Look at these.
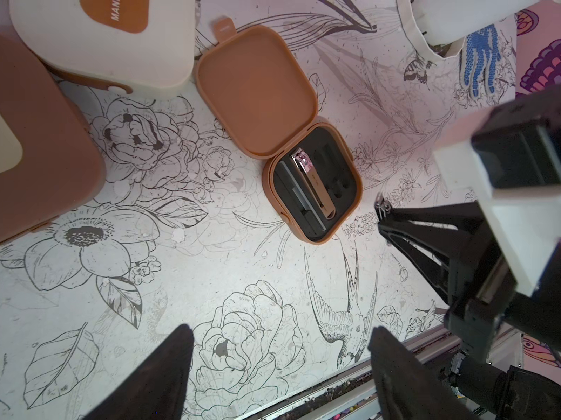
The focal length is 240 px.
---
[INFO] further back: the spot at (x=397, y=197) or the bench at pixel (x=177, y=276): The spot at (x=397, y=197)
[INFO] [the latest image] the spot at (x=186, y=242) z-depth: 8.6 inches
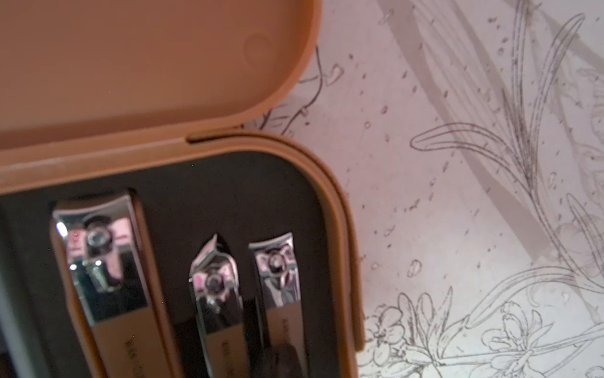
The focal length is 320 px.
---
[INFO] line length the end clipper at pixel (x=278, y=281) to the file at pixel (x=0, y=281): 2.5 inches
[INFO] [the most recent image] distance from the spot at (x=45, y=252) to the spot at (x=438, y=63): 4.8 inches
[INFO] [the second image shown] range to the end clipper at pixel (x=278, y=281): 3.4 inches
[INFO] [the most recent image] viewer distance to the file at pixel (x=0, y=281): 2.5 inches
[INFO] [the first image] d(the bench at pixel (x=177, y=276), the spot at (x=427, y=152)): 15.5 inches
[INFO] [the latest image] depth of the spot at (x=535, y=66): 4.9 inches
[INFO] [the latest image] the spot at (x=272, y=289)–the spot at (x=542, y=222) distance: 4.8 inches
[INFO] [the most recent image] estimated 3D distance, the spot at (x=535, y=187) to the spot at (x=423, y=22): 3.1 inches
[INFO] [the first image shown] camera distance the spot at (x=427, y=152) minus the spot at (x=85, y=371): 7.4 inches
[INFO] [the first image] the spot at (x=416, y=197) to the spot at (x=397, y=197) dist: 1.8 inches
